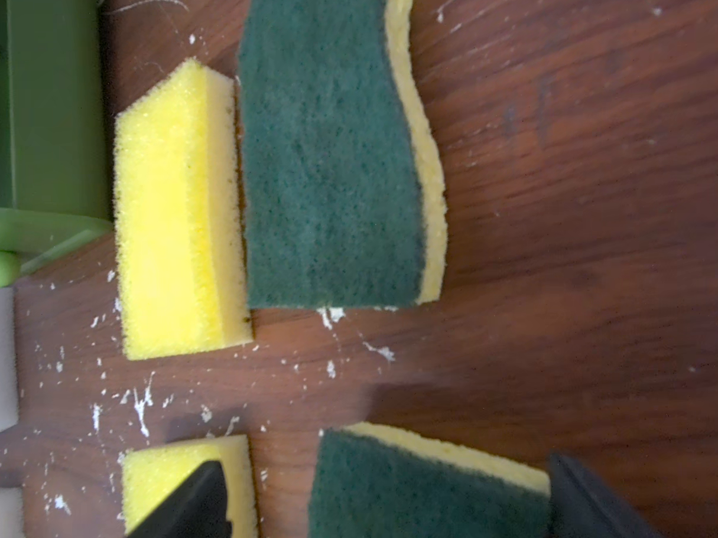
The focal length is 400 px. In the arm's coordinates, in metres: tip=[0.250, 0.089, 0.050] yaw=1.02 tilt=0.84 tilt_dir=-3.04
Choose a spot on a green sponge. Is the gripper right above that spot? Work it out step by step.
Green sponge: at (428, 527)
Where the gripper would land: (398, 468)
Offset right in the picture ≈ 0.009 m
Offset up in the picture ≈ -0.011 m
Picture right, in the arm's axes = (cos(yaw), sin(yaw)) = (cos(1.02), sin(1.02)) = (0.523, 0.852)
Picture up, in the arm's axes = (-sin(yaw), cos(yaw)) = (-0.852, 0.523)
Move = offset right × picture right + offset up × picture up = 0.009 × (0.523, 0.852) + (-0.011) × (-0.852, 0.523) = (0.014, 0.002) m
New position = tip + move = (0.250, 0.089) + (0.014, 0.002) = (0.264, 0.091) m
Length of the move = √(0.014² + 0.002²) = 0.014 m
Lined up (within 0.02 m)? 0.014 < 0.02, so yes
